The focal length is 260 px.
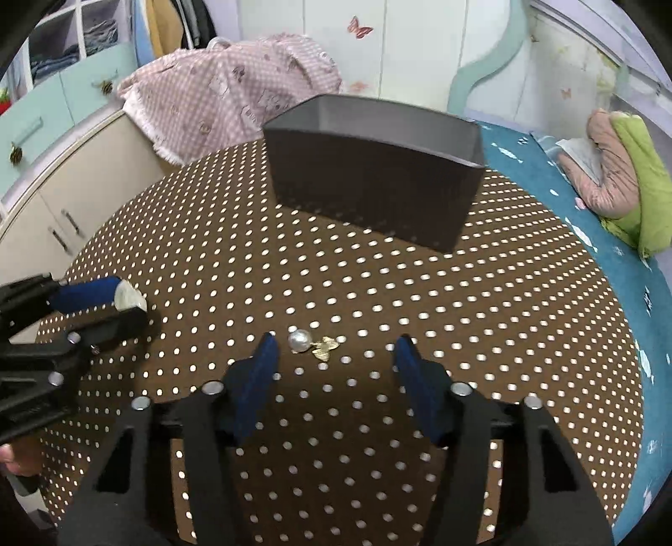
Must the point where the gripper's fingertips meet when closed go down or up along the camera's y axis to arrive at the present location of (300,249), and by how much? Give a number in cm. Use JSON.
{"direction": "up", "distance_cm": 5.2}

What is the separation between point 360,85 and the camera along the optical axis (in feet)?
3.616

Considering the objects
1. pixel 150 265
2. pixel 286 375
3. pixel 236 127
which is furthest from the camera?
pixel 236 127

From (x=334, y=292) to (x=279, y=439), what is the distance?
0.086m

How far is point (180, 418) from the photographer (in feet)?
0.197

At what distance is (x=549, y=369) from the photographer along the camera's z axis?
0.109m

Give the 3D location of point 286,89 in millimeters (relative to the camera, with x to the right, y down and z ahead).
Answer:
(-172, -634, 720)

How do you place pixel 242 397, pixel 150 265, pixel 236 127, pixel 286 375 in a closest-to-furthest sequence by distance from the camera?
1. pixel 242 397
2. pixel 286 375
3. pixel 150 265
4. pixel 236 127

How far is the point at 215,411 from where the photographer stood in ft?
0.208

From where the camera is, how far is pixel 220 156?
0.269 m

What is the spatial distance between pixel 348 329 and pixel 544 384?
12.6 cm

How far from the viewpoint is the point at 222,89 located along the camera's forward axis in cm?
53.0

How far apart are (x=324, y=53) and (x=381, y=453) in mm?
1241

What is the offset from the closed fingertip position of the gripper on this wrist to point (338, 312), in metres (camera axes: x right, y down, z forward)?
(0.000, -0.015, 0.012)

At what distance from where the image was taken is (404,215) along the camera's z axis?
0.518 feet

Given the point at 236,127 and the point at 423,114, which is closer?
the point at 423,114

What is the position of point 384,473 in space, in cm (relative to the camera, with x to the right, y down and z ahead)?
(2.2, 9.0, 8.9)

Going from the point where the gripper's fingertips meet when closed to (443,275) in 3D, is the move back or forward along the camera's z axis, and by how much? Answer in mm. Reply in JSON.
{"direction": "forward", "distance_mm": 28}

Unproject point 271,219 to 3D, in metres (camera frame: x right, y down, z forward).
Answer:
(-0.049, -0.041, 0.190)

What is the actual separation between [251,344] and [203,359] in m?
0.030

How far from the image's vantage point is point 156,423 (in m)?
0.055

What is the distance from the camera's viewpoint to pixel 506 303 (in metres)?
0.141

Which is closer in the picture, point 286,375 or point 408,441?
point 408,441

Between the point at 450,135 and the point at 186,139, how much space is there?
0.822 meters

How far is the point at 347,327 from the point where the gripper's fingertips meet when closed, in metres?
0.011

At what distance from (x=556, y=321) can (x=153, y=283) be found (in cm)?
28.7

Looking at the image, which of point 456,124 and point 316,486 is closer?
point 316,486
